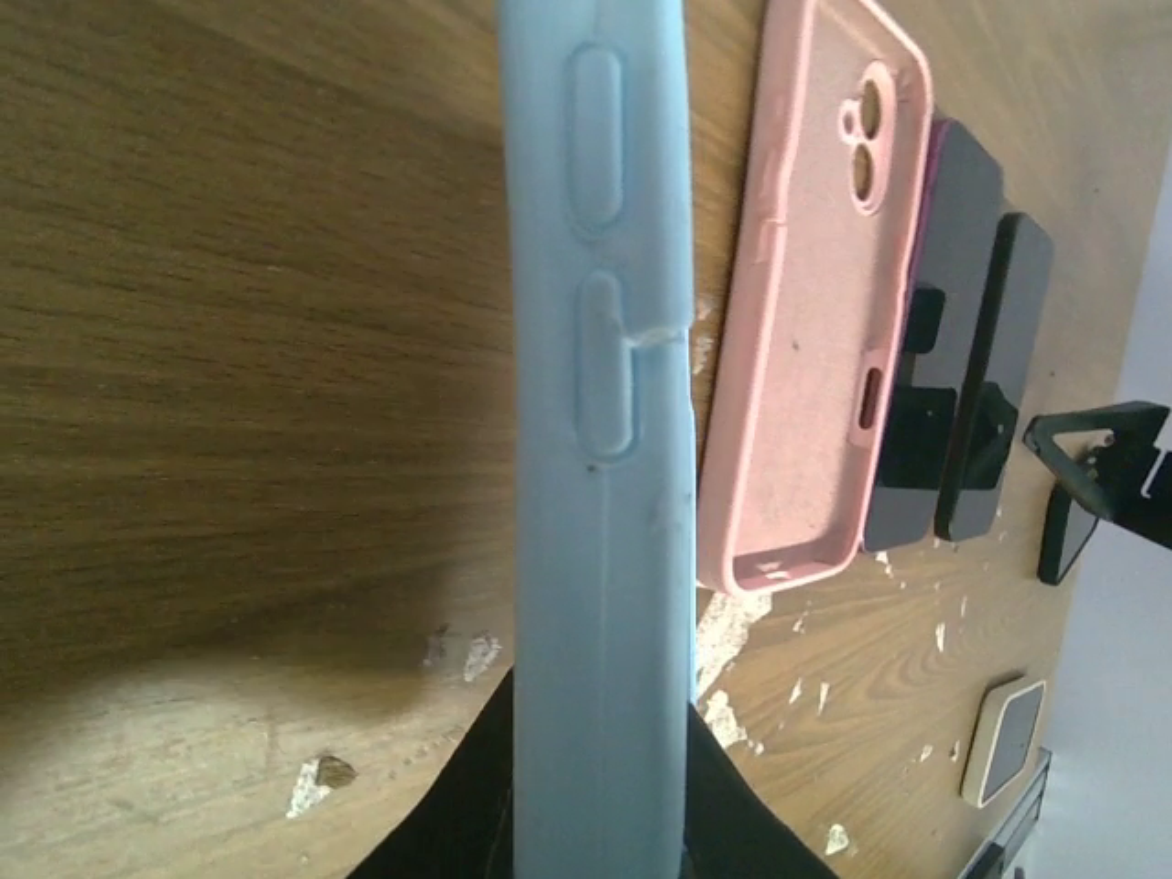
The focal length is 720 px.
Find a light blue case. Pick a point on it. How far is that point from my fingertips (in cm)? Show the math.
Where the fingertips would meet: pixel (589, 704), depth ≈ 9.5 cm
Light blue case: pixel (592, 68), depth ≈ 6.1 cm
Forward = object depth − fingertip depth = 6.1 − 9.5 = -3.4 cm
Right of the fingertips ≈ 0.0 cm
Down from the fingertips ≈ -6.6 cm
Distance = √(forward² + right² + down²) = √((-3.4)² + 0.0² + (-6.6)²) = 7.4 cm
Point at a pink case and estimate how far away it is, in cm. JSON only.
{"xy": [828, 229], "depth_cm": 19.3}
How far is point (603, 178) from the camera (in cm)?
6.1
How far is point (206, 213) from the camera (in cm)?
8.8
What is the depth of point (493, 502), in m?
0.130
